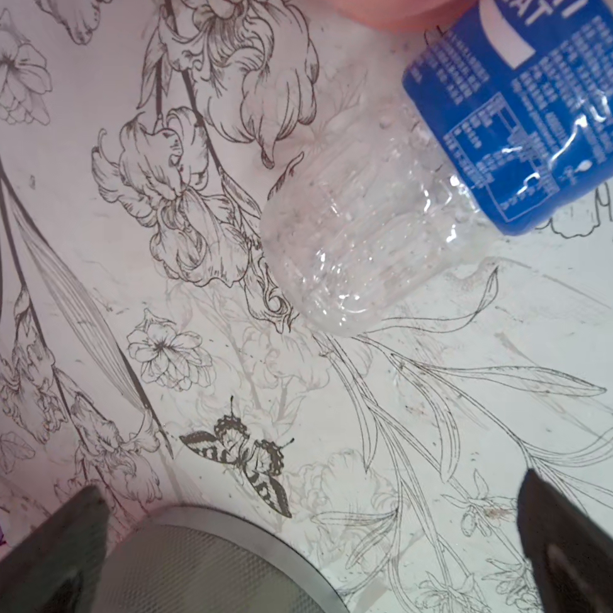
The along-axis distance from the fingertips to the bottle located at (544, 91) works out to 5.6 cm.
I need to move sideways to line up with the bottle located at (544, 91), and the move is 5.9 cm right.
